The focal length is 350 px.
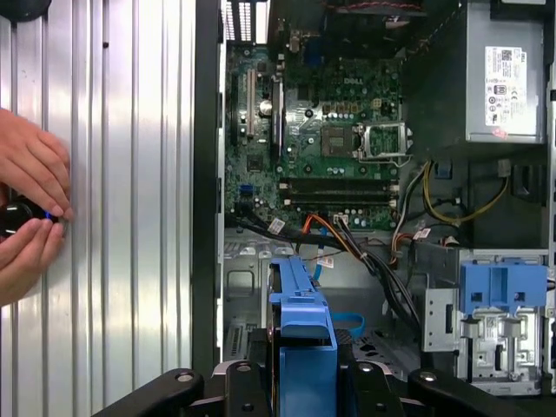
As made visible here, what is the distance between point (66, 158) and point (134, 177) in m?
0.088

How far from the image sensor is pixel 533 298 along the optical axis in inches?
12.78

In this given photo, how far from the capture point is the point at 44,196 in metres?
0.424

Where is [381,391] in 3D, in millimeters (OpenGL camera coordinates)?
(30, -51, -98)

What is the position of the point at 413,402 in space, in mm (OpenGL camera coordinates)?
(44, -60, -108)

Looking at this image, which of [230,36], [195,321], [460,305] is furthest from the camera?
[230,36]

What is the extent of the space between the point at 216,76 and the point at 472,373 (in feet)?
1.221

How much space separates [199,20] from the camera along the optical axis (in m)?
0.300

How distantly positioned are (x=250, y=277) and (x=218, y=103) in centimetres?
25.4

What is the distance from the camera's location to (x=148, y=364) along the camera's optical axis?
18.58 inches

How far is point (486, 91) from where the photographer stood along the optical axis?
1.093ft

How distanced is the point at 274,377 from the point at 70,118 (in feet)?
1.562

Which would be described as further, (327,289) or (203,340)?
(327,289)

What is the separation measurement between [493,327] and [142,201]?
43.8 cm

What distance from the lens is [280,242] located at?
0.418 metres

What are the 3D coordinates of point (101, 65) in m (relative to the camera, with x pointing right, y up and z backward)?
(-0.241, 0.203, -0.468)

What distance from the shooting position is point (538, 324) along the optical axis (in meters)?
0.336

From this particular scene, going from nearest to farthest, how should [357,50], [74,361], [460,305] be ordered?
1. [460,305]
2. [357,50]
3. [74,361]

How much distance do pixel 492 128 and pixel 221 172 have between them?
26.6 cm

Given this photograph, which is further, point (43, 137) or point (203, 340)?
point (43, 137)

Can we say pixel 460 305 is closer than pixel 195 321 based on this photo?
No

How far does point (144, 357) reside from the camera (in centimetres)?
47.2

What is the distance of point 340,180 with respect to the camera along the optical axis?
46.4cm
